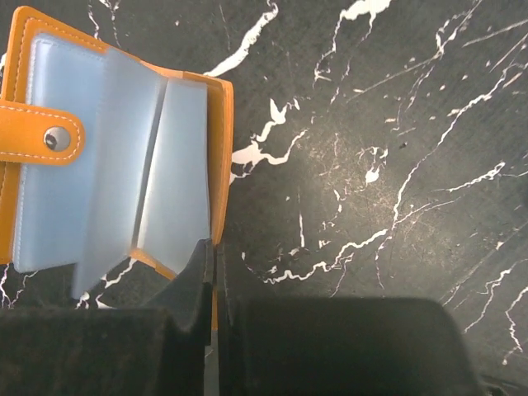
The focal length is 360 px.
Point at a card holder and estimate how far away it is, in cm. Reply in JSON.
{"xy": [103, 134], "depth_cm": 15.3}
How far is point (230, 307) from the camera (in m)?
0.07
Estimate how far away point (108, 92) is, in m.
0.15
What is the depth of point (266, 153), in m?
0.19
